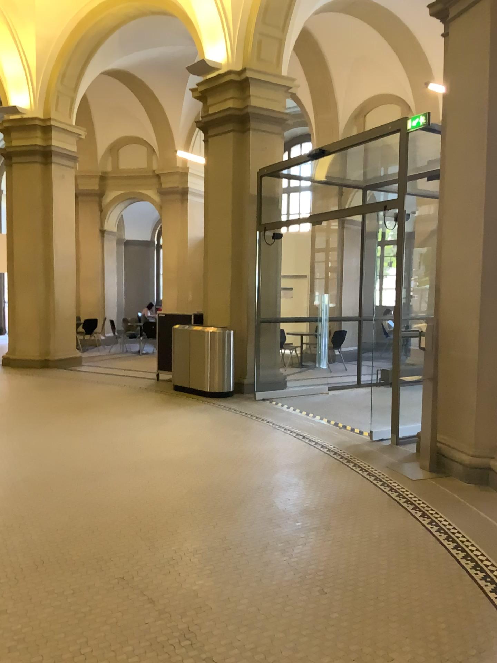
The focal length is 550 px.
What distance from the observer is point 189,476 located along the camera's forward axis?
14.7 ft

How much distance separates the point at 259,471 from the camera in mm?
4652

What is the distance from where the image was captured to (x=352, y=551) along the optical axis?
3270 millimetres

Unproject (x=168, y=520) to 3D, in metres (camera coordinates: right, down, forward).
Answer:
(-0.52, 1.30, 3.65)

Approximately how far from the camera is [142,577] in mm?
2938

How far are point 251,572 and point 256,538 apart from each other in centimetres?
41

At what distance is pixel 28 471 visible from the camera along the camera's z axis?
14.8 ft

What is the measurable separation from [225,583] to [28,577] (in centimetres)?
105

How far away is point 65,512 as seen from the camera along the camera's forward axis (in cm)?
375

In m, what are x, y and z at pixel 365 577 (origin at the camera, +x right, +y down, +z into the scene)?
(0.63, 1.37, 2.98)

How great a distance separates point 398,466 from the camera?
15.9ft

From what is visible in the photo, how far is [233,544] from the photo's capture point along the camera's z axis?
333cm

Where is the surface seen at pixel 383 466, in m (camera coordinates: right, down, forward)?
(1.19, 1.24, 4.83)

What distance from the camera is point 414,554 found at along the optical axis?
128 inches
